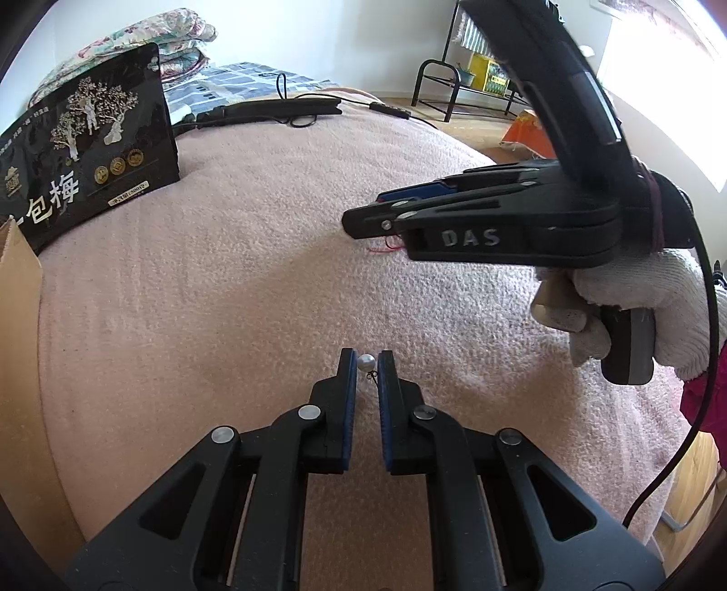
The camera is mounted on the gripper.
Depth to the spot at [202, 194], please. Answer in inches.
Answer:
Roughly 7.9 in from the viewpoint.
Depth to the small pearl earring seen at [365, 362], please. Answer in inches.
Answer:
Roughly 5.1 in from the viewpoint.
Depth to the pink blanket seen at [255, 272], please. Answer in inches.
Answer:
Roughly 6.2 in from the viewpoint.
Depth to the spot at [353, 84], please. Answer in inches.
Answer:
Roughly 59.2 in from the viewpoint.
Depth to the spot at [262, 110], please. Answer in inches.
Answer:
Roughly 12.4 in from the viewpoint.
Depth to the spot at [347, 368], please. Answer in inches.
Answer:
Roughly 4.1 in from the viewpoint.
